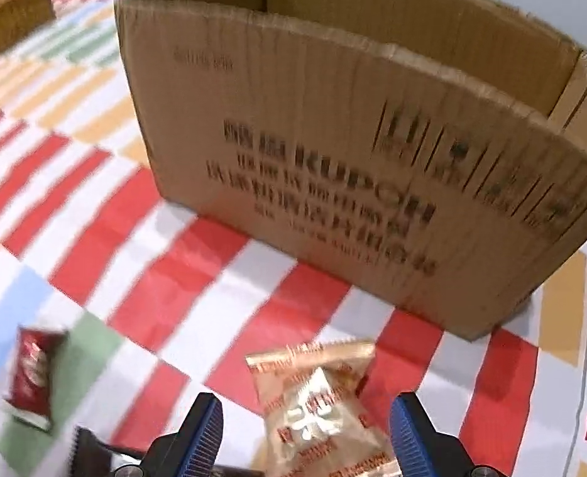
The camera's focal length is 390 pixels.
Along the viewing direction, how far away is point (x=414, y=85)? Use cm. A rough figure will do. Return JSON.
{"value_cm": 12}
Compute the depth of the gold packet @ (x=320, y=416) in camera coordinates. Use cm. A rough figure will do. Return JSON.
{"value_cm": 15}
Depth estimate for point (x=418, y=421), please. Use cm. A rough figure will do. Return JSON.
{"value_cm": 9}
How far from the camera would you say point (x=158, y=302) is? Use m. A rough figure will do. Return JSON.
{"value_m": 0.22}
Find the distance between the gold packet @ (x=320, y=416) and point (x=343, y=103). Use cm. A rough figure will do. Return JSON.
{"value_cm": 13}
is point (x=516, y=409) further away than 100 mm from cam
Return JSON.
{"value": true}
